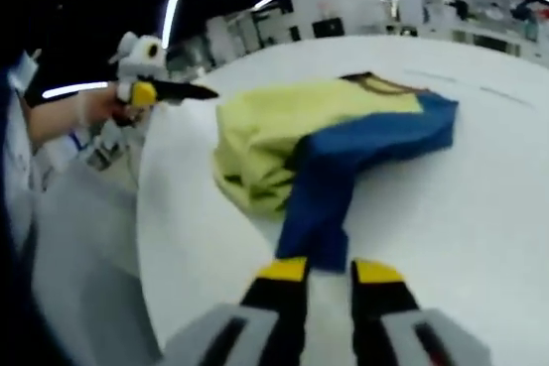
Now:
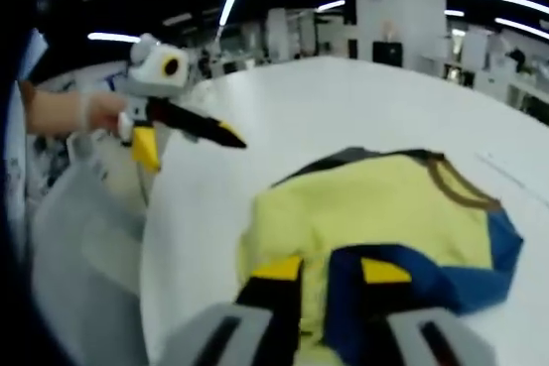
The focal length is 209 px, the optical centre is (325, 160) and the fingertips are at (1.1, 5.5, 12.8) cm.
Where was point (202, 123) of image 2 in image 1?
[181, 88]
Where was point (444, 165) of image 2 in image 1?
[372, 78]
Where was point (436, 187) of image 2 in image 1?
[366, 91]
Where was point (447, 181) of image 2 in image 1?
[375, 85]
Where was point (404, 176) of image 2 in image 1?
[336, 89]
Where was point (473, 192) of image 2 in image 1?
[400, 88]
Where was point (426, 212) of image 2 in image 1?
[358, 104]
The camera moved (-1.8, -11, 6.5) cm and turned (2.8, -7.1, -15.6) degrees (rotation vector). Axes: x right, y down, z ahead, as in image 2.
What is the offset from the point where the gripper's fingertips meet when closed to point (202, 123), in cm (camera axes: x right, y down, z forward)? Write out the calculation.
In image 1: (181, 88)
Lens distortion: too large to triangulate
Depth ≈ 23.3 cm
Right of the camera ≈ -16.0 cm
Down from the camera ≈ -4.8 cm
From the fingertips = (right, down, depth) - fingertips = (-16.0, -4.8, 23.3) - (1.1, 5.5, 12.8) = (-17.1, -10.3, 10.5) cm
Would closing now pinch that exact spot? no
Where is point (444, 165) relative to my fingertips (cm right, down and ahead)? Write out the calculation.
In image 1: (372, 78)
Lens distortion: too large to triangulate
Depth ≈ 29.8 cm
Right of the camera ≈ 19.1 cm
Down from the camera ≈ 0.7 cm
From the fingertips = (right, down, depth) - fingertips = (19.1, 0.7, 29.8) - (1.1, 5.5, 12.8) = (18.0, -4.8, 17.0) cm
Would closing now pinch that exact spot? no
